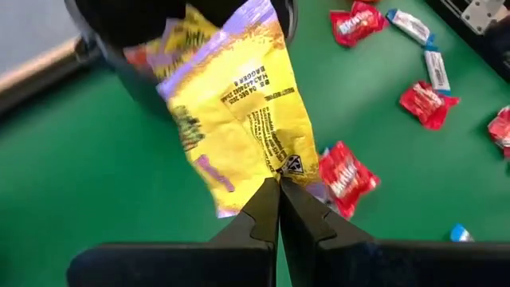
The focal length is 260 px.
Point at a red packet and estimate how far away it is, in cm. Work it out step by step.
Pixel: (356, 23)
Edge pixels: (333, 32), (380, 13)
Size in pixels = √((380 − 333)² + (32 − 13)²) = 51 px
Real size ≈ 7.3 cm
Distance from the camera = focal length × real size ÷ size in pixels = 260 × 7.3 ÷ 51 = 37.2 cm
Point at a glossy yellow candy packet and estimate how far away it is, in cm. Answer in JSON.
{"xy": [233, 88], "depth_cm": 11.0}
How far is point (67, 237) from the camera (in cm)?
24.6
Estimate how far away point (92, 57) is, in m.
0.293
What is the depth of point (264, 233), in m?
0.061
